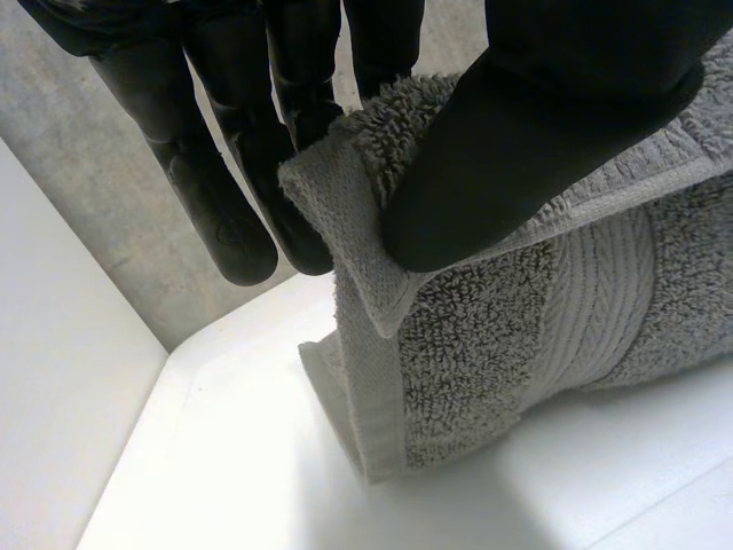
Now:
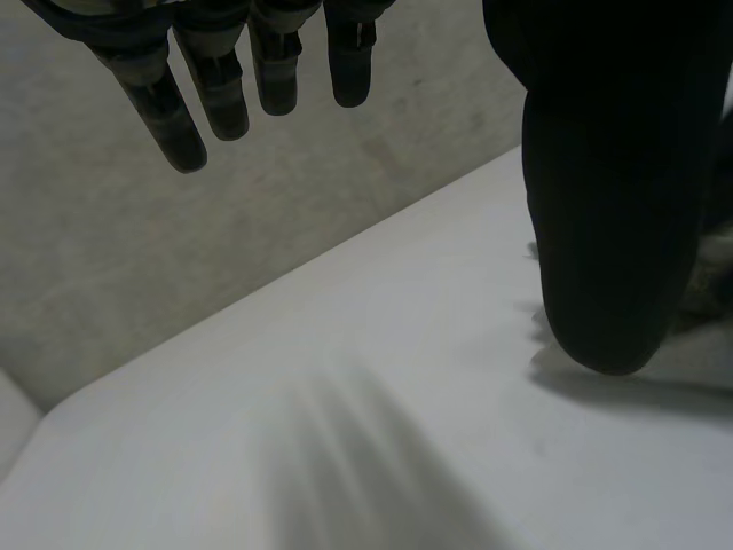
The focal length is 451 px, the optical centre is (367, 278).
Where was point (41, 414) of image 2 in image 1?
[168, 352]
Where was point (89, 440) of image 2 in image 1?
[219, 369]
